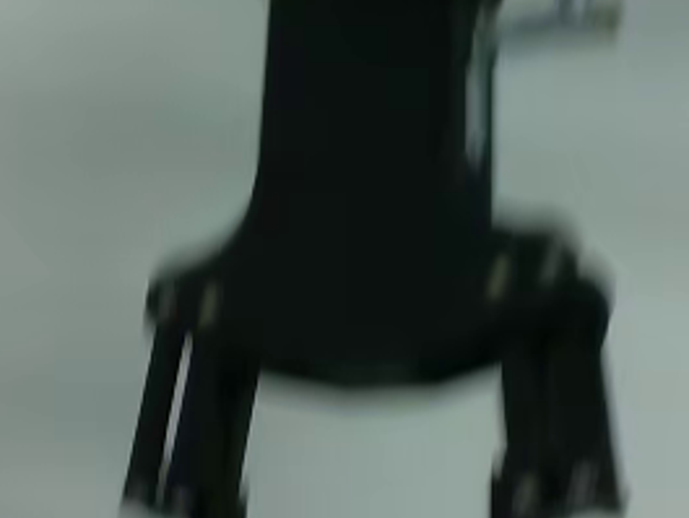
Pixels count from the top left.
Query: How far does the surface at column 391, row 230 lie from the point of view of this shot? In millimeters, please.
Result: Approximately 325 millimeters.
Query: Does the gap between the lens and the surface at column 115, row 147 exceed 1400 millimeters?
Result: No
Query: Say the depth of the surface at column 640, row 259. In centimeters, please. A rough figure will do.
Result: 59 centimeters from the camera.
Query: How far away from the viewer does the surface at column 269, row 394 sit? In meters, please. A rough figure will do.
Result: 0.53 meters.
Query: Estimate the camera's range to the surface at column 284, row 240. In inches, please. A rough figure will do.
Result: About 13 inches.
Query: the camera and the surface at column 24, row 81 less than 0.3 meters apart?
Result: No
